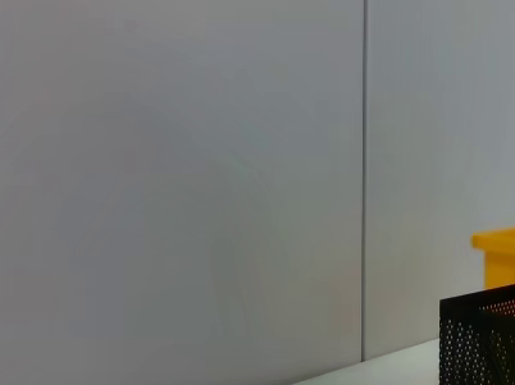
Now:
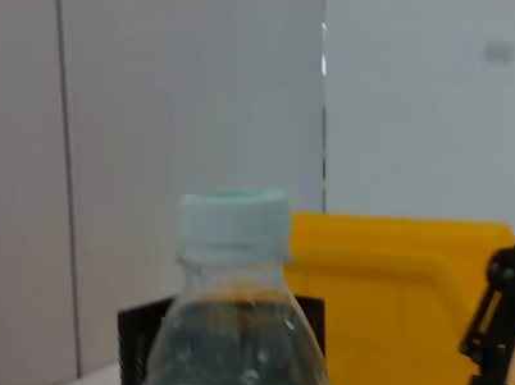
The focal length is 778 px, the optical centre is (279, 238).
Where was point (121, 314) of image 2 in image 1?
[443, 301]
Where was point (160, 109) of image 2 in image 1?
[444, 115]
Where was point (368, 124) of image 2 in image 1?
out of view
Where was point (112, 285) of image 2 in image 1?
[393, 279]
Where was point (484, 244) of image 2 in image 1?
out of view
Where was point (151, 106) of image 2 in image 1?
[437, 112]
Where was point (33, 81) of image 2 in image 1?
[341, 91]
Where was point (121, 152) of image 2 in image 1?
[408, 156]
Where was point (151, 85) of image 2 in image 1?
[438, 92]
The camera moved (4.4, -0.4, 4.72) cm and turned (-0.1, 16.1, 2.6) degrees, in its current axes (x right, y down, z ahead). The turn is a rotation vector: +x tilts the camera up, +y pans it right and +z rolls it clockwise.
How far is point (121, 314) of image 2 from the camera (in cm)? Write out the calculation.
Same point in image 1: (443, 301)
Lens distortion: small
Without the rotation = (443, 301) rotated by (0.1, -16.1, -2.6) degrees = (225, 296)
Shift in x = 225 - 121 = 104 px
Pixels from centre = 225 - 279 = -54 px
Depth = (focal length * move right - pixels from centre * move ahead) / shift = (778 * 4.4 - (-54) * 4.72) / 104 = (3423.2 - (-254.88)) / 104 = 3678.08 / 104 = 35.4 cm
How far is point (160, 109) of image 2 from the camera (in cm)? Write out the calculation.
Same point in image 1: (444, 115)
Lens distortion: small
Without the rotation = (444, 115) rotated by (0.1, -16.1, -2.6) degrees = (217, 114)
Shift in x = 217 - 160 = 57 px
Pixels from centre = 217 - 279 = -62 px
Depth = (focal length * move right - pixels from centre * move ahead) / shift = (778 * 4.4 - (-62) * 4.72) / 57 = (3423.2 - (-292.64)) / 57 = 3715.84 / 57 = 65.2 cm
